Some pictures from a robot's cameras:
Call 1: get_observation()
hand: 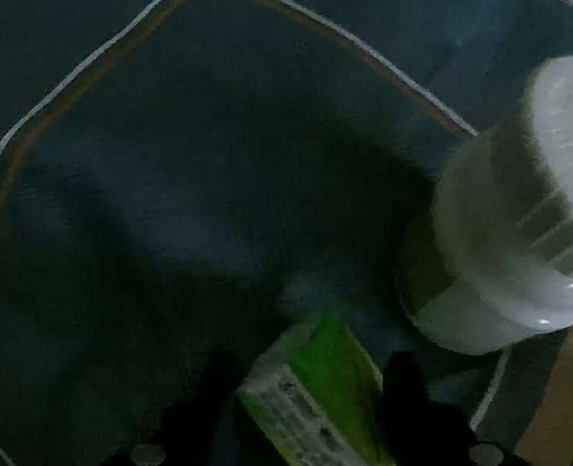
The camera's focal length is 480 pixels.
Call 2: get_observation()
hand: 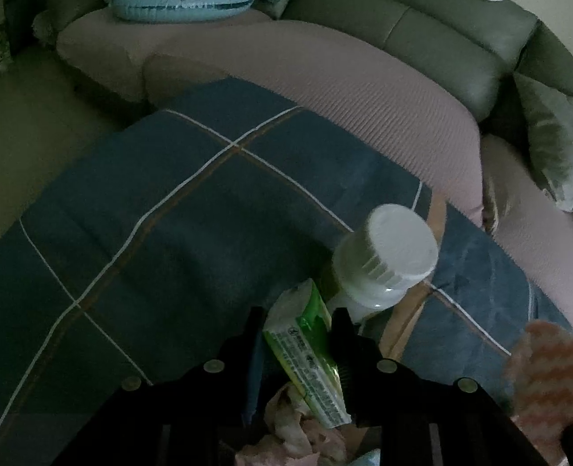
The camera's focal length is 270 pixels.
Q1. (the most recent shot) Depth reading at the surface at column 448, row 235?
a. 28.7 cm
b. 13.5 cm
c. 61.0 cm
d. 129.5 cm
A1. a.

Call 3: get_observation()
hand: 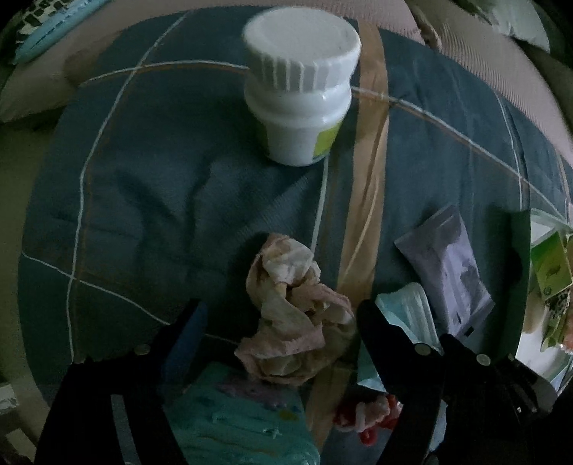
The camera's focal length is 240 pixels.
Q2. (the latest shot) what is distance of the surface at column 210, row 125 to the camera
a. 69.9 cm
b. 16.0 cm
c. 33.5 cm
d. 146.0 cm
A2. b.

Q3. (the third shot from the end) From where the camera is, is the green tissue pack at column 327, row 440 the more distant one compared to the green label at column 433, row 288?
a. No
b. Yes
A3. a.

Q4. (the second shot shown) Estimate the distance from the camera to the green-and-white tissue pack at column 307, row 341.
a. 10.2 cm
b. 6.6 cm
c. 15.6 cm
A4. a.

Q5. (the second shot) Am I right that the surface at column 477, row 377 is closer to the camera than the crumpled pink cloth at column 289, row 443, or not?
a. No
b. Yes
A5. a.

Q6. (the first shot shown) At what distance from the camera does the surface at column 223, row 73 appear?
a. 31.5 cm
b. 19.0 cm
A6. b.

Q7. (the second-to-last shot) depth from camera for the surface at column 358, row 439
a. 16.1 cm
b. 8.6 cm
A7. a.

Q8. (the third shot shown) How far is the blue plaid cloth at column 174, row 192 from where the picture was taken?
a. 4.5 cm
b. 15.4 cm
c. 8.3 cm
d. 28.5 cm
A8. b.

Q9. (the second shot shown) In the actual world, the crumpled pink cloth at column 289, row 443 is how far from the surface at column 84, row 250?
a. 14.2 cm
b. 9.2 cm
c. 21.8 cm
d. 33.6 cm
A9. c.

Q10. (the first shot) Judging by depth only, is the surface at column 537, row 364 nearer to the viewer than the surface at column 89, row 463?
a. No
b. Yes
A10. a.

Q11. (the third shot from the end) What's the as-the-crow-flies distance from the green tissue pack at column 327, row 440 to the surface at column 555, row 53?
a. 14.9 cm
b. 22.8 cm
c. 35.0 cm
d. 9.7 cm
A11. b.

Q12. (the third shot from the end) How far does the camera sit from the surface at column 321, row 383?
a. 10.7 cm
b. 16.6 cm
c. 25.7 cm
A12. a.

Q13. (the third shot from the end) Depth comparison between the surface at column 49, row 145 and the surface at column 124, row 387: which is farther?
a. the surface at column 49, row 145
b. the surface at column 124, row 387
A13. a.

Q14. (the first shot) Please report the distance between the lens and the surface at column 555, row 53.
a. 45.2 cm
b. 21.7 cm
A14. b.

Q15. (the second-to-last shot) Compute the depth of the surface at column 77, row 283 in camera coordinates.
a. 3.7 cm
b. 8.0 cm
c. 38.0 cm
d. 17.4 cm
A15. d.

